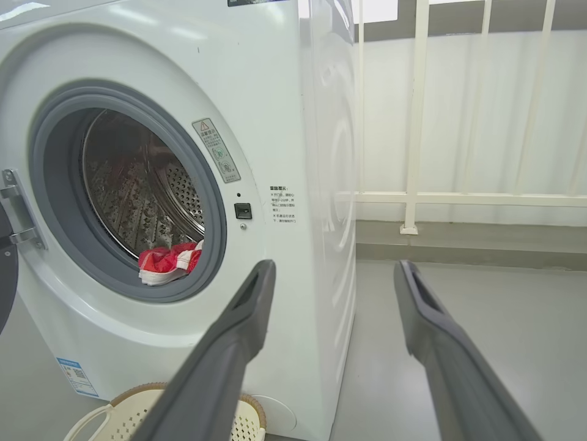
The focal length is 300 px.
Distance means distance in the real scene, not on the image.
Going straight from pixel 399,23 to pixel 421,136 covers 39 centimeters.
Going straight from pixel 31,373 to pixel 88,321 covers 46 centimeters.
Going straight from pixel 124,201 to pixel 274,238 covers 47 centimeters.
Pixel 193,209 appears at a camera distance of 84 centimeters.
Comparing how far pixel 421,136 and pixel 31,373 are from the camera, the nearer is pixel 31,373.
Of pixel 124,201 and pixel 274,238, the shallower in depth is pixel 274,238.
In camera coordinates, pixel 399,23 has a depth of 97 centimeters.
